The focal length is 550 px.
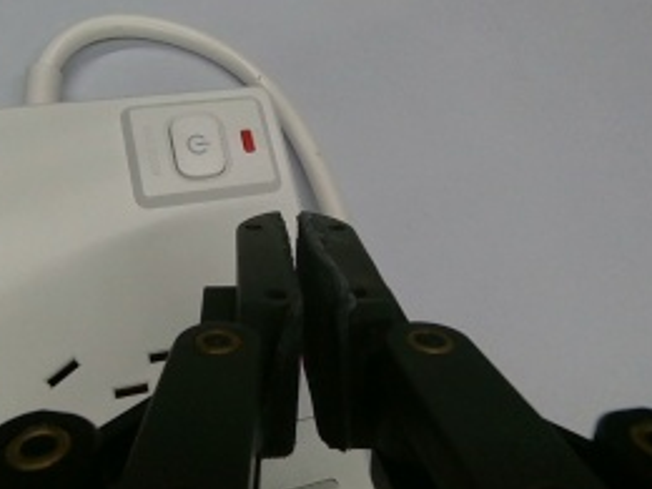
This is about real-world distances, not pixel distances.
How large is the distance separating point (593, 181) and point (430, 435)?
0.179m

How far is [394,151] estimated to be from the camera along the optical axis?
190 mm

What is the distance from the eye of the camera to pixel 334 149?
0.183 metres

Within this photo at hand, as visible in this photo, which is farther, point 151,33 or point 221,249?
point 151,33

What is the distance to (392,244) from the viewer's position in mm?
177

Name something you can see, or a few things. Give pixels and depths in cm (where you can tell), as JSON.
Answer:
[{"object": "power strip", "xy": [46, 229], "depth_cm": 12.4}, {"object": "red indicator", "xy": [249, 141], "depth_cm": 14.6}, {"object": "round power button", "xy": [194, 149], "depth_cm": 14.0}, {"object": "looped white cord", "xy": [136, 33]}]

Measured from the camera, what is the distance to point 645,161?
226 millimetres

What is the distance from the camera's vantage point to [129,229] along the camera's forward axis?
13.0cm

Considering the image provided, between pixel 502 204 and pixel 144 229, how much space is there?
0.124 metres

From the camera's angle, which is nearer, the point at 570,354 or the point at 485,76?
the point at 570,354

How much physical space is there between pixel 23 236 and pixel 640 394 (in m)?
0.193

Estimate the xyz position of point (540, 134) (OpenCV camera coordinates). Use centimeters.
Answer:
(7.8, -4.1, 21.3)

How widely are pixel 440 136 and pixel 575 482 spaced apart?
156 millimetres

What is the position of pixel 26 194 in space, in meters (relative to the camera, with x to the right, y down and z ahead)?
(-0.073, -0.012, 0.125)

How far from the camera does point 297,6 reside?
0.198m

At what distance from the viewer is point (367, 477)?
12.7cm

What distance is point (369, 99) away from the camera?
0.194 metres
